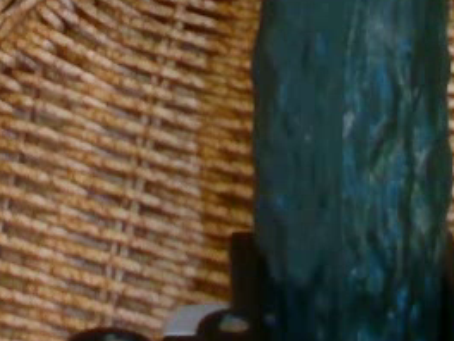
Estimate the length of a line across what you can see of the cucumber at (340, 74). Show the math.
Actual size ≈ 2.9 cm
Edge pixels: (253, 75), (449, 74)
Size in pixels = √((449 − 253)² + (75 − 74)²) = 196 px
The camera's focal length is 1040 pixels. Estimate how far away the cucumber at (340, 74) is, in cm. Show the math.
Depth = focal length × actual size ÷ size in pixels = 1040 × 2.9 ÷ 196 = 15.4 cm
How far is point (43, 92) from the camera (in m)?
0.247
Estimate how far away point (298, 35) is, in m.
0.155
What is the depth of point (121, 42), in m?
0.248
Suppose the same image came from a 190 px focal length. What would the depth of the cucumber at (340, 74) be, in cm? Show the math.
Depth = focal length × actual size ÷ size in pixels = 190 × 2.9 ÷ 196 = 2.8 cm
